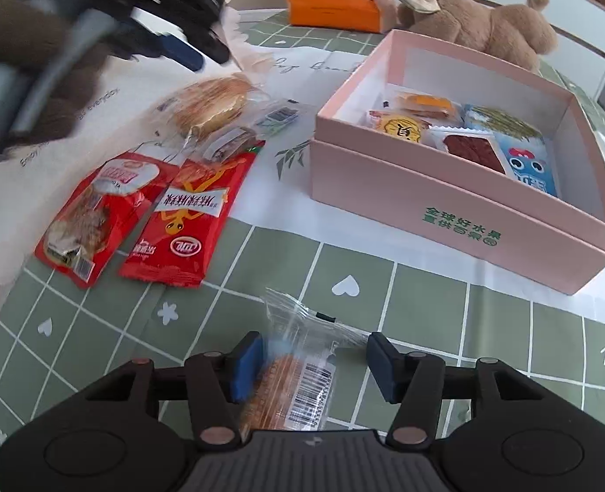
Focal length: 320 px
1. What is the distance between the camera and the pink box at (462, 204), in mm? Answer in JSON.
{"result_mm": 162}
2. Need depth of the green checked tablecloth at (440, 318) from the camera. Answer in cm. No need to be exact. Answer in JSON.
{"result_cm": 17}
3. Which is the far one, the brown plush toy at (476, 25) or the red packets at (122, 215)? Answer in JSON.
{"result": "brown plush toy"}
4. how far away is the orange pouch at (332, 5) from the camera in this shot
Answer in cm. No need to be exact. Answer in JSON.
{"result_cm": 39}
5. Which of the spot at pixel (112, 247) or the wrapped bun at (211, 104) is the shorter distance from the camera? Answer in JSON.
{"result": "spot at pixel (112, 247)"}
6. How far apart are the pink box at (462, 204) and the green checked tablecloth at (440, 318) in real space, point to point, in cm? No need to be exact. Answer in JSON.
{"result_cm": 6}
